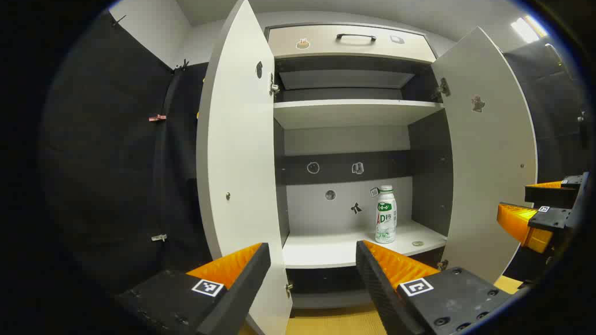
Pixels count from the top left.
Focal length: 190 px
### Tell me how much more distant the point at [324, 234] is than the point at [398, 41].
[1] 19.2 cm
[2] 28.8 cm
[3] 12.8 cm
2

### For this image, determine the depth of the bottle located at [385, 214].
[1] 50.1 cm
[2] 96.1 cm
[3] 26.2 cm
1

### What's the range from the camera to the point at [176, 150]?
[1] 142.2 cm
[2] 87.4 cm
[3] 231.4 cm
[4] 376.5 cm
2

